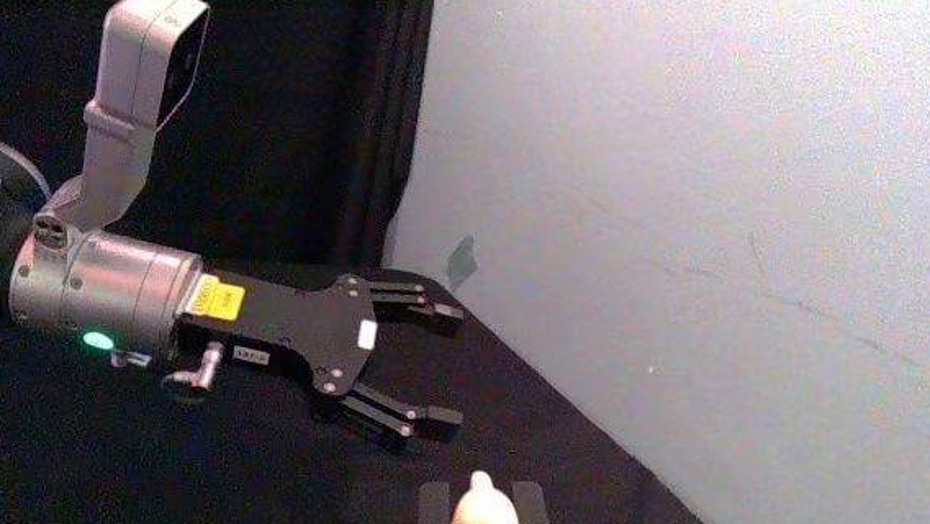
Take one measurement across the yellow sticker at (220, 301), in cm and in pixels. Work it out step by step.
Physical size ≈ 2.3 cm
Edges: (196, 293), (239, 307)
Size in pixels = √((239 - 196)² + (307 - 293)²) = 45 px
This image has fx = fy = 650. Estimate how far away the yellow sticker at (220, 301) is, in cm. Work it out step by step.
Distance = focal length × physical size / size in pixels = 650 × 2.3 / 45 = 33.2 cm
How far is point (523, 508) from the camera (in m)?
0.147
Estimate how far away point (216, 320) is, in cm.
32.2
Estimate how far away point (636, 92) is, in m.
0.562
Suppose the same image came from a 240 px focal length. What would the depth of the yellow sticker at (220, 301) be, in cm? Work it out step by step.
Distance = focal length × physical size / size in pixels = 240 × 2.3 / 45 = 12.3 cm
